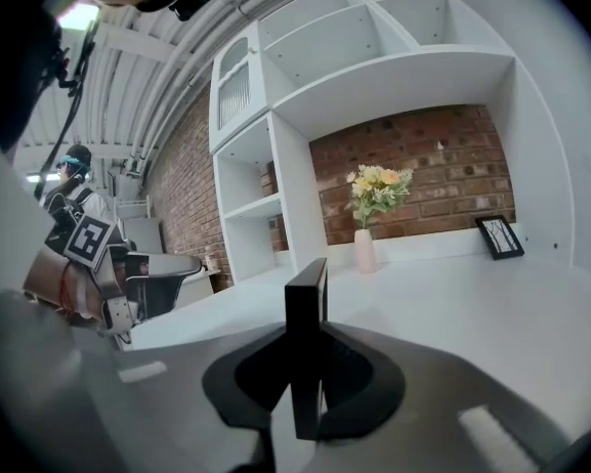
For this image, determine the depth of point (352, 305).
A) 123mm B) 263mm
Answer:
B) 263mm
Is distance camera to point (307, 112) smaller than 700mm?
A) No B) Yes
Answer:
B) Yes
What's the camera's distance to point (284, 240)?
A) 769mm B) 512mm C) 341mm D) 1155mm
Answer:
A) 769mm
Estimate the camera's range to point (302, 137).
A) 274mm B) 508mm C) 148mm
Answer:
B) 508mm
